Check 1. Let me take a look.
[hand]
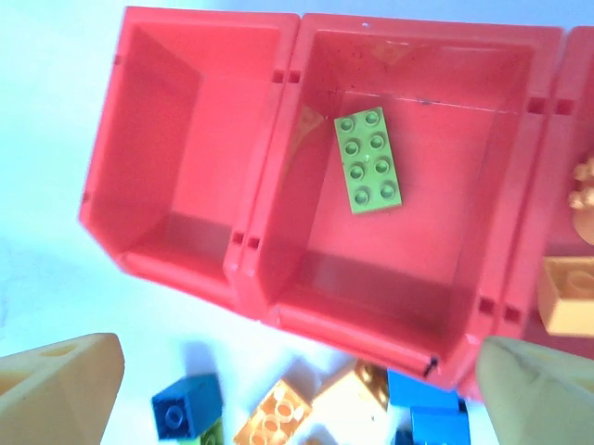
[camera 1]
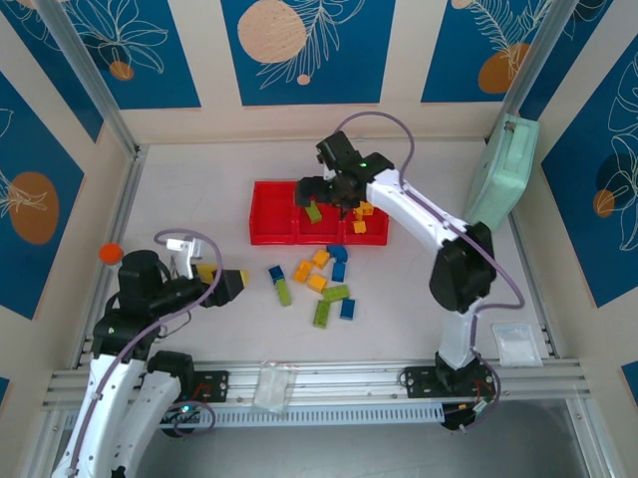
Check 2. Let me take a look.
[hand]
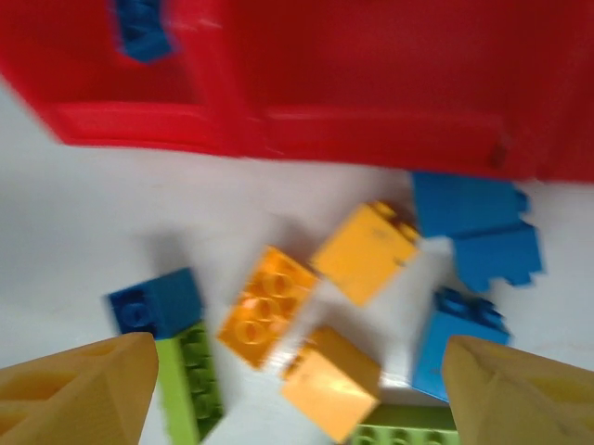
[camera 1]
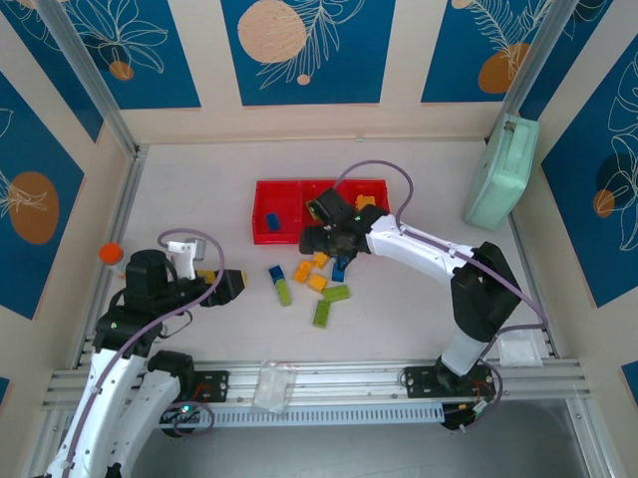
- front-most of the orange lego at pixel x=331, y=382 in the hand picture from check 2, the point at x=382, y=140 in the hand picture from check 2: the point at x=382, y=140 in the hand picture from check 2
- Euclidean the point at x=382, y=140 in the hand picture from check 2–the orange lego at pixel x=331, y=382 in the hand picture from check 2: 11.4cm
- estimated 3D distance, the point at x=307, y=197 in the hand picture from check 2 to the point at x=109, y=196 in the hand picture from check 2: 14.0cm
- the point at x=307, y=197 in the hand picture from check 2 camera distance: 20.3cm
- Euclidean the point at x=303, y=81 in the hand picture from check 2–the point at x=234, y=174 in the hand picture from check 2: 6.6cm
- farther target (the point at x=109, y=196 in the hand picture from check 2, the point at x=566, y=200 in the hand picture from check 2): the point at x=109, y=196 in the hand picture from check 2
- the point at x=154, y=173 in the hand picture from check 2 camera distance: 23.4cm
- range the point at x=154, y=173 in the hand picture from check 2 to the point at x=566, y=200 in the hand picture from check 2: 22.6cm
